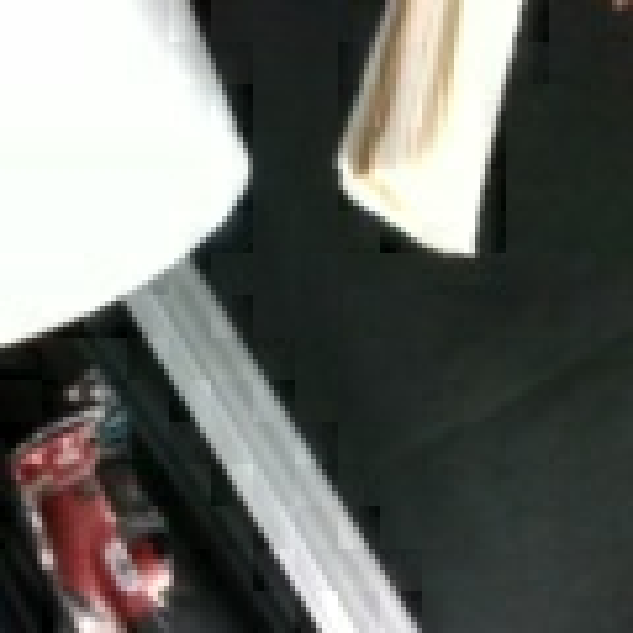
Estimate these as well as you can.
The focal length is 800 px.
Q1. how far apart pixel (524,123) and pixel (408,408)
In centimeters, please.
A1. Pixel (408,408) lies at a distance from pixel (524,123) of about 24.8 centimeters.

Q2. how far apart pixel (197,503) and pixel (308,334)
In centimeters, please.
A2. Pixel (308,334) lies at a distance from pixel (197,503) of about 24.2 centimeters.

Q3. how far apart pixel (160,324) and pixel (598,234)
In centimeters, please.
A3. Pixel (598,234) lies at a distance from pixel (160,324) of about 30.8 centimeters.

